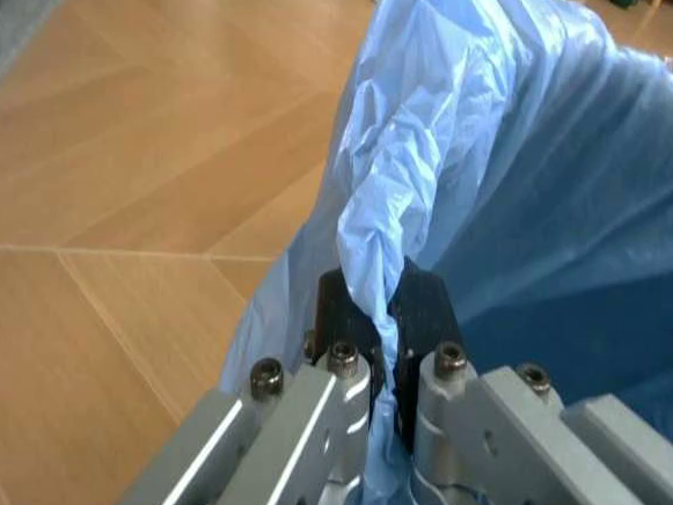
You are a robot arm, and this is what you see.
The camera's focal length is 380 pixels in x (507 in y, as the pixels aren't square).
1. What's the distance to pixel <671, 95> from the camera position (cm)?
15.7
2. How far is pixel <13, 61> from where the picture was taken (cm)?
70.4
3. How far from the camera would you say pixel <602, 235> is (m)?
0.184
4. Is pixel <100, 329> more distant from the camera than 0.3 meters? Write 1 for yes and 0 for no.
1
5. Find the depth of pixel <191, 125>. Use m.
0.693
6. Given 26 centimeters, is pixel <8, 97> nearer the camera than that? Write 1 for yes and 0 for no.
0
